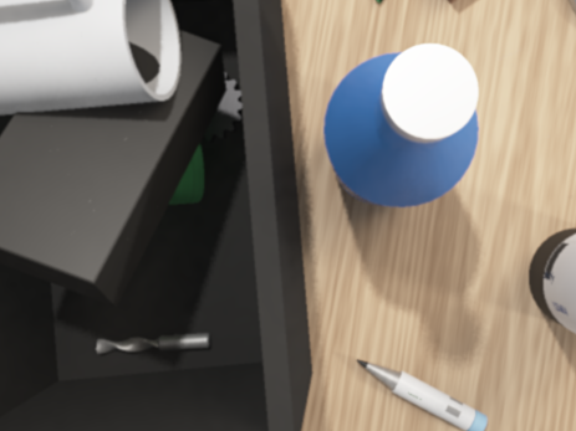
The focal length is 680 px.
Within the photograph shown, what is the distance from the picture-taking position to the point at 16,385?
1.541 ft

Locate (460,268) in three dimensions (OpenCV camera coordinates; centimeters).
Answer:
(13.2, 4.1, 50.7)

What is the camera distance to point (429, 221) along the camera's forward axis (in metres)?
0.51

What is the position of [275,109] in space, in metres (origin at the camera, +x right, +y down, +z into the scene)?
(-0.007, -0.061, 0.392)

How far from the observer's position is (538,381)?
19.81 inches

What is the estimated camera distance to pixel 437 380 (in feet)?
1.67

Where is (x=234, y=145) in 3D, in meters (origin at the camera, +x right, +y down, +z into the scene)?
(-0.040, -0.053, 0.516)

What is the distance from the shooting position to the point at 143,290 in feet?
1.72

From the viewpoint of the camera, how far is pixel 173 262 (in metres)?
0.52

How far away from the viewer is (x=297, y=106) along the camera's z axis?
0.52 m

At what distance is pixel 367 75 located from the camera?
0.30 m

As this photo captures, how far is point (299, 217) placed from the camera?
0.51 metres
